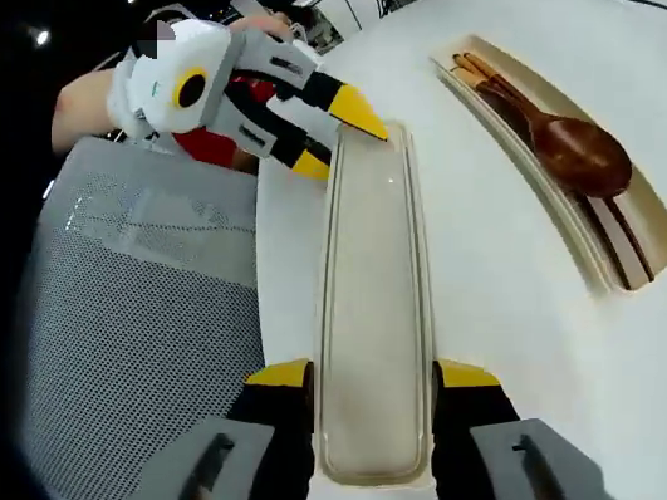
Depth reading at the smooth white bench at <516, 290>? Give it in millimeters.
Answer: 105 millimeters.
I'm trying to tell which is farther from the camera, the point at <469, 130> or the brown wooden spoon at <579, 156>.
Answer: The point at <469, 130>.
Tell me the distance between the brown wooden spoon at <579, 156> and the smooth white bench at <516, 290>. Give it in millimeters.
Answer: 71 millimeters.
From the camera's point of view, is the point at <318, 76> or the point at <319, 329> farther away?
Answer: The point at <318, 76>.
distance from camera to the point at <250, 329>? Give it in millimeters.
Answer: 241 millimeters.
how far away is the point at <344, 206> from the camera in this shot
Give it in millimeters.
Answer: 157 millimeters.
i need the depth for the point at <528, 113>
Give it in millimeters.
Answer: 104 millimeters.
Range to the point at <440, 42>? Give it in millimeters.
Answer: 211 millimeters.
